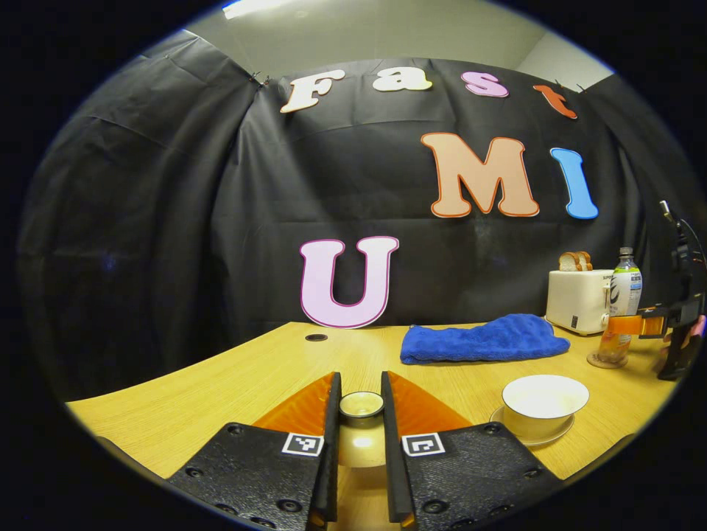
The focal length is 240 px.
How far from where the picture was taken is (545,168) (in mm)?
555

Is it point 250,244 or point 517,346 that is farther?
point 250,244

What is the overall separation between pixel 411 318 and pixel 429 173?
51.6 centimetres

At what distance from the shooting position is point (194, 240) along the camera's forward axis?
581mm

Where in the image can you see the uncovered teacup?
[544,402]

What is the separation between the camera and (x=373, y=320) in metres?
0.651

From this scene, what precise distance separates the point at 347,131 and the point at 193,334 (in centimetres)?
90.2

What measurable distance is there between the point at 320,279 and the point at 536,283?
27.76 inches

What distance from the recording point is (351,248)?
2.405 feet

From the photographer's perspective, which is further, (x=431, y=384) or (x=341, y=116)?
(x=341, y=116)

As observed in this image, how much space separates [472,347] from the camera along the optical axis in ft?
1.162

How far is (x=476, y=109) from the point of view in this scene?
0.601 meters

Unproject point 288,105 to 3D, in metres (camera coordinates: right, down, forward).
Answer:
(-0.283, -0.762, 0.746)

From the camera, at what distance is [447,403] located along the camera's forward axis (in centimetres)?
24.2

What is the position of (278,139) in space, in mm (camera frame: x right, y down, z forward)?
(-297, -549, 758)

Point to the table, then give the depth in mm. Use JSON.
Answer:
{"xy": [201, 383], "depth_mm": 258}

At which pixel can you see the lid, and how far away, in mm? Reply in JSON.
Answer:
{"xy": [361, 405], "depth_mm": 104}

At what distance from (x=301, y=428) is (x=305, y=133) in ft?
3.110

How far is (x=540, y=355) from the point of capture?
0.302m

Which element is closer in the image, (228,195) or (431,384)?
(431,384)
